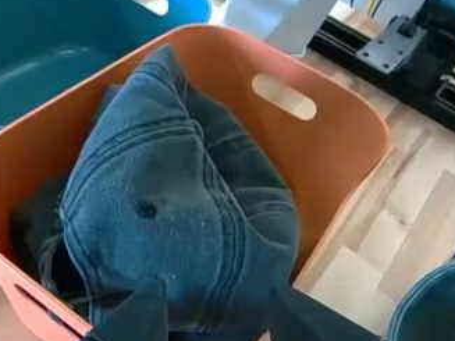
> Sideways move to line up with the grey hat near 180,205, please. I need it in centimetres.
Just about 1.2 cm to the left.
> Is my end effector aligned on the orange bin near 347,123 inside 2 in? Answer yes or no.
no
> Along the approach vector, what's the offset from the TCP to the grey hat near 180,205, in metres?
0.106 m in the pointing direction.
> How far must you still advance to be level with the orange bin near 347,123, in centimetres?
28.0 cm more.
